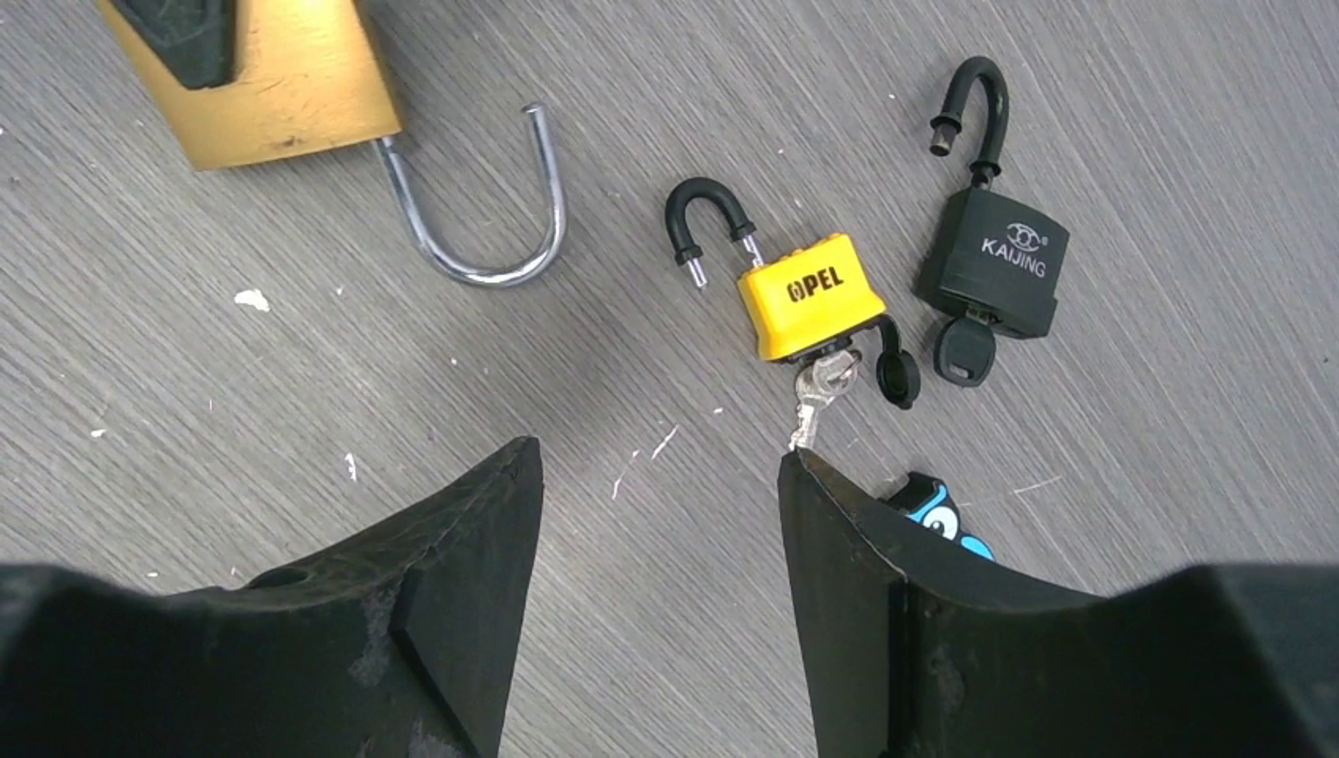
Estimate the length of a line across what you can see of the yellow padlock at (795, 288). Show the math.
True size: about 4.7 cm
Endpoints: (766, 360), (814, 245)
Size in the image = sqrt((814 - 766)^2 + (360 - 245)^2) = 125 px
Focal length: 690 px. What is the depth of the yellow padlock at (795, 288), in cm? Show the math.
Distance from the camera = focal length * true size / size in the image = 690 * 4.7 / 125 = 25.9 cm
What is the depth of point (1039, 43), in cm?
30.9
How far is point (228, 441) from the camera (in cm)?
22.9
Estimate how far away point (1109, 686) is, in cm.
4.4
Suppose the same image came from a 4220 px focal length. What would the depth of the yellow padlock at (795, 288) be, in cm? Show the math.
Distance from the camera = focal length * true size / size in the image = 4220 * 4.7 / 125 = 158.7 cm
